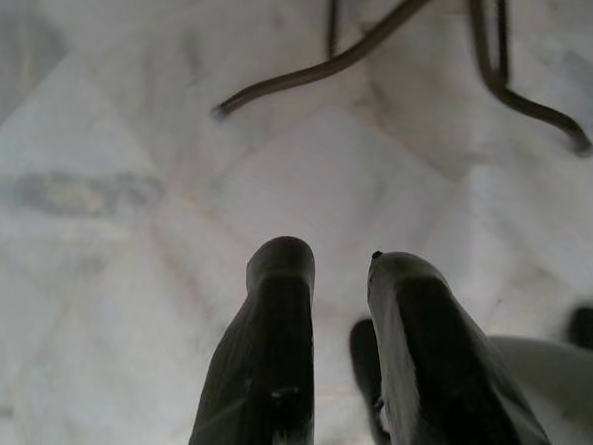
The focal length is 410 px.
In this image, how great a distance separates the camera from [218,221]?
689 millimetres

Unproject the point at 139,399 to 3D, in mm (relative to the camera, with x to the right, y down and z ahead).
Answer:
(-247, 279, 656)

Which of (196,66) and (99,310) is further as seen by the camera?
(196,66)

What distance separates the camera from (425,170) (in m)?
0.701

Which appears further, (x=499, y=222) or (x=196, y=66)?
(x=196, y=66)

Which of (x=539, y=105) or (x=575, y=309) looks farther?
(x=539, y=105)

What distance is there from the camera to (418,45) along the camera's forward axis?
0.783 metres

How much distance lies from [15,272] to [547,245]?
2.886 ft

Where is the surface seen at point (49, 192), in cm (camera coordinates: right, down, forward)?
(-43.7, -5.3, 73.5)

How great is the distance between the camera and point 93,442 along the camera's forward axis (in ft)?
2.138

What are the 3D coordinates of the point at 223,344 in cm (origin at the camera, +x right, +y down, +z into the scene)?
(-1.4, 2.2, 7.7)

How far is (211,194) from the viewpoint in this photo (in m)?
0.700

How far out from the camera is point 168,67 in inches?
31.61

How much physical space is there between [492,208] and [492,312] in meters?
0.168

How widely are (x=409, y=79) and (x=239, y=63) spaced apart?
1.070 feet

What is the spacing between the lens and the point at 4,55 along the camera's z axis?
845 mm

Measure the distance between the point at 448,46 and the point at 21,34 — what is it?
2.817ft

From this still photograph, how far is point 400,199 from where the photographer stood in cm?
68.4

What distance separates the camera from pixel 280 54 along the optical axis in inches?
31.28

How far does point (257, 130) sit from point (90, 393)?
0.510 metres

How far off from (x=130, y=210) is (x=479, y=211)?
58.3cm
